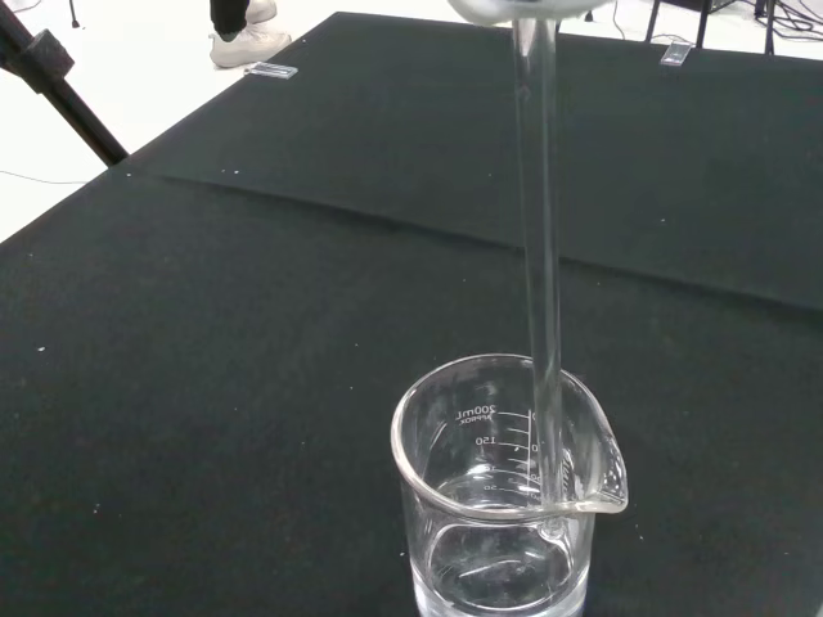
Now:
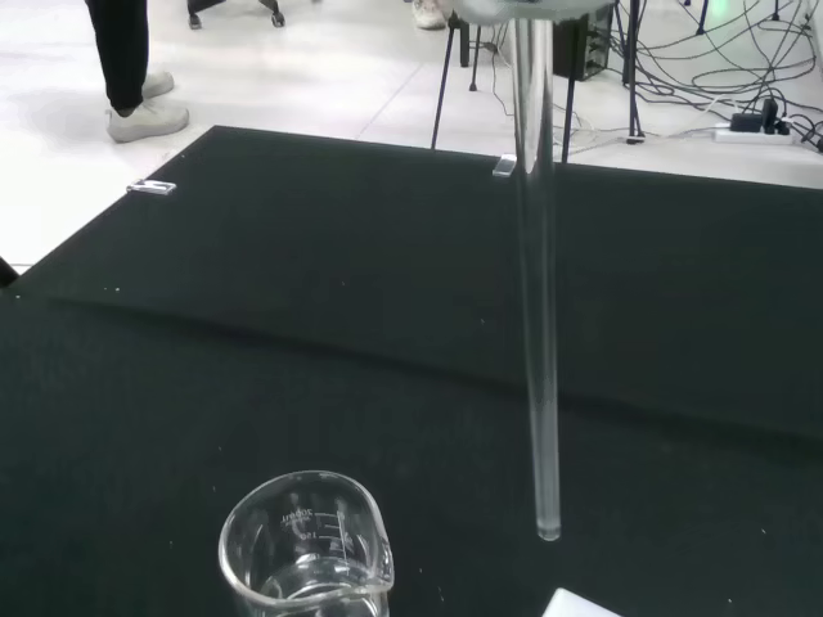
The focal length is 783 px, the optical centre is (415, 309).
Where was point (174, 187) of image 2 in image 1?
[295, 71]
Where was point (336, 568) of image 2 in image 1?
[519, 487]
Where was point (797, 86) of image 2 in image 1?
out of view
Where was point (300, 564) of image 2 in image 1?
[473, 475]
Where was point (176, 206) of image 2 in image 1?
[295, 88]
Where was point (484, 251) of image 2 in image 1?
[658, 143]
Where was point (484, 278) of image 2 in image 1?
[661, 172]
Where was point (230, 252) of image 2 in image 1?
[359, 137]
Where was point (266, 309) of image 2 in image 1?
[402, 197]
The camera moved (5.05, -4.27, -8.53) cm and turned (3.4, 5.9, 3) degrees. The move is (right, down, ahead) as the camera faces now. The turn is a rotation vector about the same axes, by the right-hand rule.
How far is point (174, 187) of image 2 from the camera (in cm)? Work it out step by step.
In image 1: (295, 71)
Lens distortion: small
With the camera's turn undone = (295, 71) rotated by (-3.4, -5.9, -3) degrees = (202, 125)
Disparity in y = 125 − 187 = -62 px
Pixels from centre = 125 − 309 = -184 px
Depth = (focal length × move down − pixels from centre × move ahead) / disparity = (783 × (-4.27) − (-184) × (-8.53)) / (-62) = (-3343.41 − 1569.52) / (-62) = -4912.93 / (-62) = 79.2 cm
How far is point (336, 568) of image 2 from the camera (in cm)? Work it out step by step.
In image 1: (519, 487)
Lens distortion: small
With the camera's turn undone = (519, 487) rotated by (-3.4, -5.9, -3) degrees = (449, 531)
Disparity in x = 449 − 336 = 113 px
Pixels from centre = 449 − 415 = 34 px
Depth = (focal length × move right − pixels from centre × move ahead) / disparity = (783 × 5.05 − 34 × (-8.53)) / 113 = (3954.15 − (-290.02)) / 113 = 4244.17 / 113 = 37.6 cm
